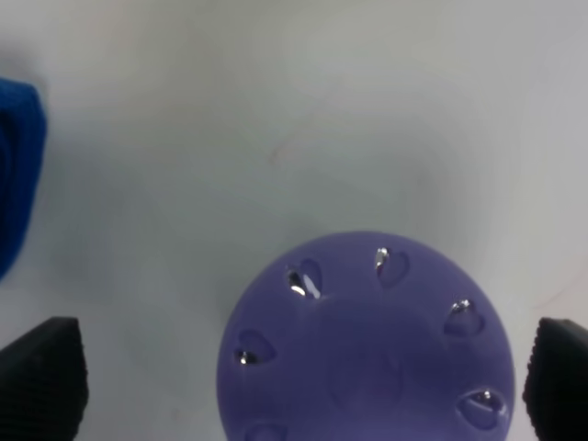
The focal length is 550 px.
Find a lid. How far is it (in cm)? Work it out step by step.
Position in the image: (367, 340)
Endpoints: (222, 336), (506, 336)
Size in pixels = 506 - 222 = 284 px
Real size: about 7.0 cm
Distance from the camera = focal length * real size / size in pixels = 550 * 7.0 / 284 = 13.6 cm
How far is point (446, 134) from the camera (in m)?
0.20
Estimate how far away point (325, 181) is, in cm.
19.2
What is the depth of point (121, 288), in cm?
18.7
